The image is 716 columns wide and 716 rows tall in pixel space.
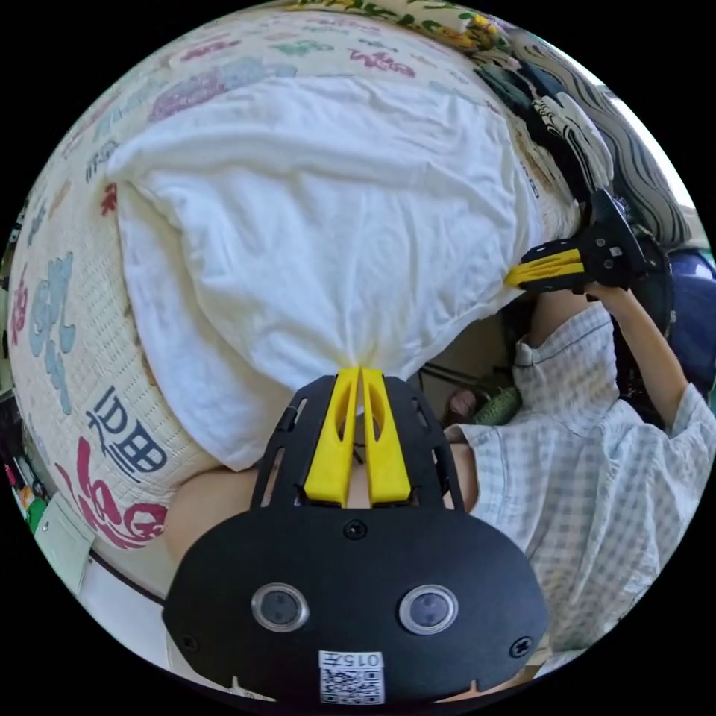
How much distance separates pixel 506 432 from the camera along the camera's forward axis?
8.87 inches

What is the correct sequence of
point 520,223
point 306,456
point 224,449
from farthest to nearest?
point 520,223
point 224,449
point 306,456

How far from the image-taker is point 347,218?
0.150 m

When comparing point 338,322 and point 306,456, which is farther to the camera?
point 338,322

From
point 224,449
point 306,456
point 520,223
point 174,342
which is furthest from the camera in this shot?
point 520,223

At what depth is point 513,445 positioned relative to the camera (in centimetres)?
20.7

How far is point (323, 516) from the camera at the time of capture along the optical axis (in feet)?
0.157

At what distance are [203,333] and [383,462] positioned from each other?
0.152 m

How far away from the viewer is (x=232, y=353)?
141mm

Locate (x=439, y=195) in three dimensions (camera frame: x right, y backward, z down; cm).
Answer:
(8.5, -17.3, -18.3)

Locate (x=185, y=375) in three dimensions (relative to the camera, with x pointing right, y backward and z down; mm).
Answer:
(-134, -125, 8)

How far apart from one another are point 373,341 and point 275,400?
0.318 ft

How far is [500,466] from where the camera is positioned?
19.1 cm

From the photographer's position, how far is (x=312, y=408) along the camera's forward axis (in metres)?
0.091

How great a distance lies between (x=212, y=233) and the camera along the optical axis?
111mm

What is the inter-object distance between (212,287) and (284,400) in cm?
10.4

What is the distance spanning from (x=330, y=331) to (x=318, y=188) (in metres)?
0.127

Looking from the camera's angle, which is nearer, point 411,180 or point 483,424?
point 411,180

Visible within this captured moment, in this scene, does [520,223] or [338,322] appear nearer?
[338,322]

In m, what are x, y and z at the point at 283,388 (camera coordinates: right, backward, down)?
(-0.063, -0.161, 0.019)

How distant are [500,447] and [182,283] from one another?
357 mm

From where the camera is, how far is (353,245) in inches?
6.14

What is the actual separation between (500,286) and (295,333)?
0.869 feet
